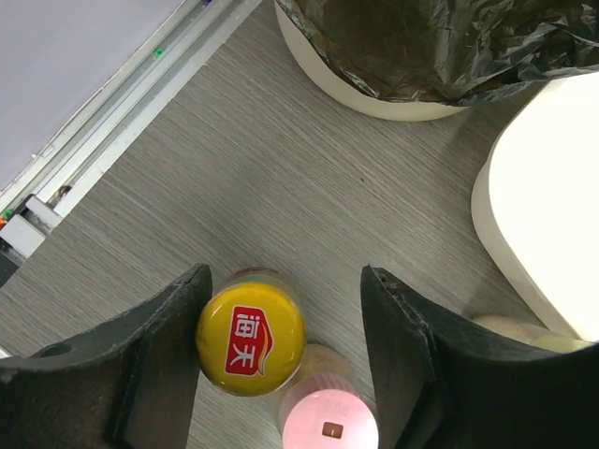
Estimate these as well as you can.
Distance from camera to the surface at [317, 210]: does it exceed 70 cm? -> nope
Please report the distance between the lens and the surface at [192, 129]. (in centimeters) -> Roughly 32.0 cm.
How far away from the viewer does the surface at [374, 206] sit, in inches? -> About 12.6 in from the camera.
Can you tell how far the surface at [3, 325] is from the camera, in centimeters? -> 28.8 cm or so.
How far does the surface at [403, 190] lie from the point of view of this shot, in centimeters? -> 32.3 cm, roughly.
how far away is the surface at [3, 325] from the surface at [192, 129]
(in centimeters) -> ~19.8 cm
